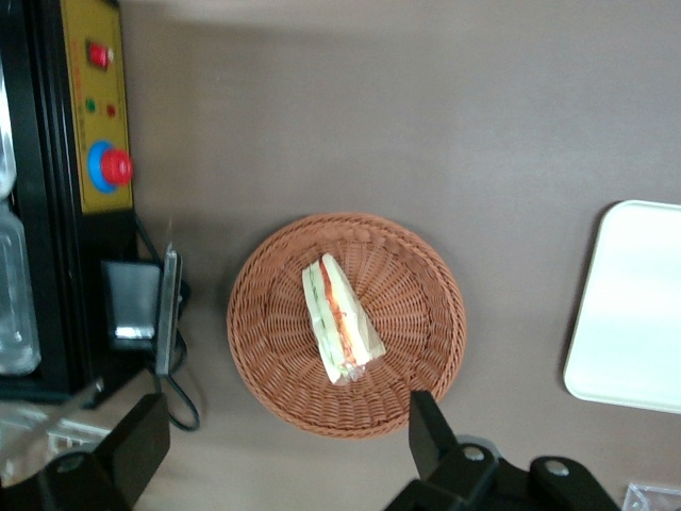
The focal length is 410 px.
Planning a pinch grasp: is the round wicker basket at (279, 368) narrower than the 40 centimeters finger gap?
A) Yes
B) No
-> A) Yes
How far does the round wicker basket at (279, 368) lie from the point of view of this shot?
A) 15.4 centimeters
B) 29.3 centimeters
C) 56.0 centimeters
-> C) 56.0 centimeters
